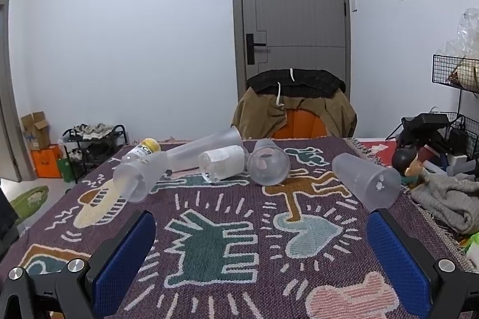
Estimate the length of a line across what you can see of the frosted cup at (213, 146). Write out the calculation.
Physical size ≈ 18.9 cm
Endpoints: (168, 163), (241, 137)
Apparent size = √((241 − 168)² + (163 − 137)²) = 77 px
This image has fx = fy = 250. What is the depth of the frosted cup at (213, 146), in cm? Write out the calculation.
Depth = focal length × physical size / apparent size = 250 × 18.9 / 77 = 61.4 cm
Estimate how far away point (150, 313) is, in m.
0.234
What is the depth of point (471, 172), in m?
0.400
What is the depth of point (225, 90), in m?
1.923
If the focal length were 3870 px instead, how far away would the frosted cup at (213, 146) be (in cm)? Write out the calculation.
Depth = focal length × physical size / apparent size = 3870 × 18.9 / 77 = 949.9 cm
